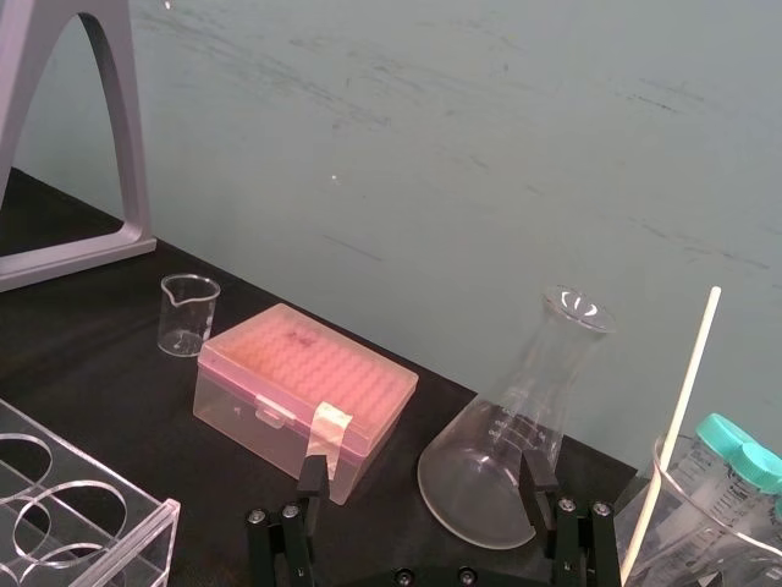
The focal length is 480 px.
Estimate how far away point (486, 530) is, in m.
0.279
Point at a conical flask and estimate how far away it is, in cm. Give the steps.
Location: (468, 467)
Endpoints: (460, 537), (558, 287)
Apparent size = sqrt((558 - 460)**2 + (537 - 287)**2) = 269 px
Actual size ~ 15.7 cm
Distance from the camera = focal length * actual size / apparent size = 480 * 15.7 / 269 = 28.0 cm
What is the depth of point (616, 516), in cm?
28.3
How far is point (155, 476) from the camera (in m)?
0.257
